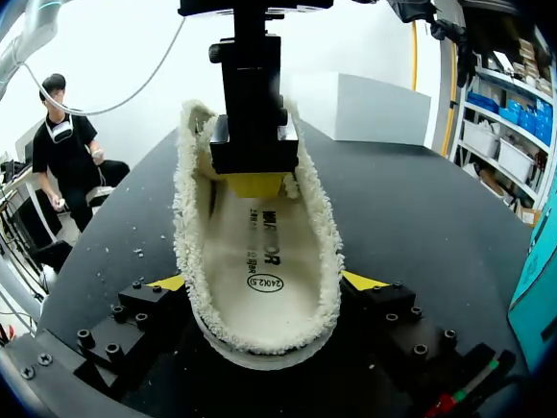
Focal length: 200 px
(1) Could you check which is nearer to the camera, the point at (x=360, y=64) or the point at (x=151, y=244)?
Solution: The point at (x=151, y=244).
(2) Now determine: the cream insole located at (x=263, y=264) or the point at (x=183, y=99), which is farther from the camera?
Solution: The point at (x=183, y=99).
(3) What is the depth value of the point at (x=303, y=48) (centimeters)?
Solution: About 116.9 centimeters.
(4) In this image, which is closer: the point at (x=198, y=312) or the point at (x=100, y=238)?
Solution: The point at (x=198, y=312).
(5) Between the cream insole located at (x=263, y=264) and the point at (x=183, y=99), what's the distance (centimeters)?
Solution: About 153.9 centimeters.
